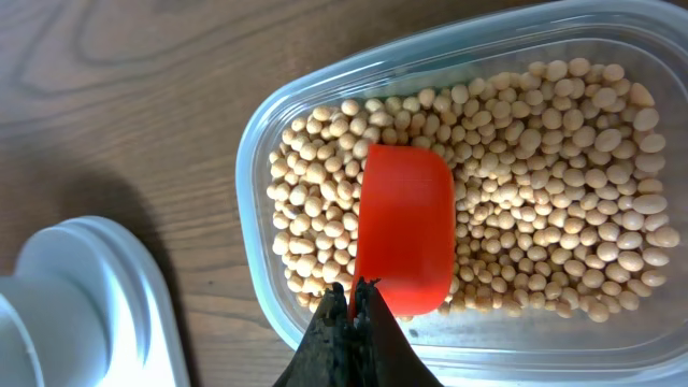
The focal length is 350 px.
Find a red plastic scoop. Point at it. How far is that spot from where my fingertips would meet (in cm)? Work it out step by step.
Where the fingertips would meet: pixel (339, 319), depth ≈ 9.5 cm
Red plastic scoop: pixel (404, 256), depth ≈ 10.9 cm
Ahead = object depth - fingertip depth = 10.9 - 9.5 = 1.4 cm
Right of the fingertips ≈ 2.0 cm
Down from the fingertips ≈ -1.5 cm
Straight-line distance = √(ahead² + right² + down²) = √(1.4² + 2.0² + (-1.5)²) = 2.9 cm
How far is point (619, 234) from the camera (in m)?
0.12
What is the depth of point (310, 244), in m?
0.15
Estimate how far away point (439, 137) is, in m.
0.13
